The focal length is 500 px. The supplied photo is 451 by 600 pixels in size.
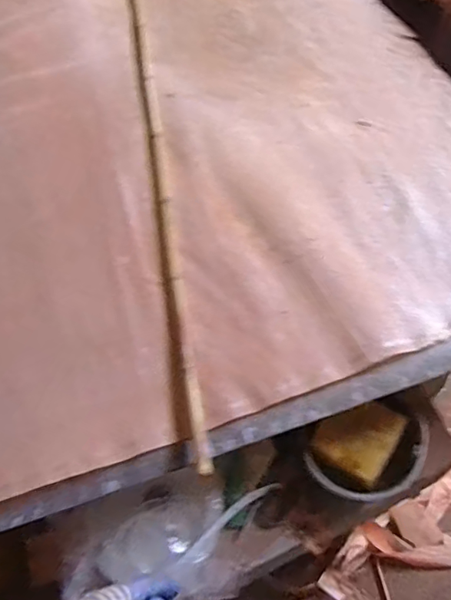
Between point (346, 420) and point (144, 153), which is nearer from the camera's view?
point (346, 420)

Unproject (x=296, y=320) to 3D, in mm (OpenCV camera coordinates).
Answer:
(99, 28, 683)

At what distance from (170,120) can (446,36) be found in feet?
5.46

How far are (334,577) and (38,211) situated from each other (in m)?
1.03

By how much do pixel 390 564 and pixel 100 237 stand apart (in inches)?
41.02

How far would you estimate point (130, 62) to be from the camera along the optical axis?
3.582 ft

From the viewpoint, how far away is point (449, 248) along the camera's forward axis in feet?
2.35

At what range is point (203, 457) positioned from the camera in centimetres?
60.7

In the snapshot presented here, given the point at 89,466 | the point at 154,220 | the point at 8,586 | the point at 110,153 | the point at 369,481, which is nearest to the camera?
the point at 89,466

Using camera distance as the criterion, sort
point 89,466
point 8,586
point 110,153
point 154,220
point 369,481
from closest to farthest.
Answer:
point 89,466, point 369,481, point 154,220, point 110,153, point 8,586

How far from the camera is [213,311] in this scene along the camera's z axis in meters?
0.71

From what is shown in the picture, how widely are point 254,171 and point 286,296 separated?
268 millimetres

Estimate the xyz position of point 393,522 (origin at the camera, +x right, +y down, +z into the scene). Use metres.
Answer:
(0.428, 0.565, 1.238)

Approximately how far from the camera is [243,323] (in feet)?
2.28

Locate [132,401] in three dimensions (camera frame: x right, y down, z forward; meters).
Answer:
(-0.121, 0.134, 0.680)

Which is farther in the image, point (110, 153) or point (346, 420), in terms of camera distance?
point (110, 153)

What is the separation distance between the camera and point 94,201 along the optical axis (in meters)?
0.89

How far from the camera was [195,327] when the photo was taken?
0.71 metres

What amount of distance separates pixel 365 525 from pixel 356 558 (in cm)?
8.0

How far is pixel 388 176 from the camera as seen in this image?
2.682 ft

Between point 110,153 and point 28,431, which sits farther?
point 110,153

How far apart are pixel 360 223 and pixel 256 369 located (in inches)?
11.42

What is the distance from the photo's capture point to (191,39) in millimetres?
1120
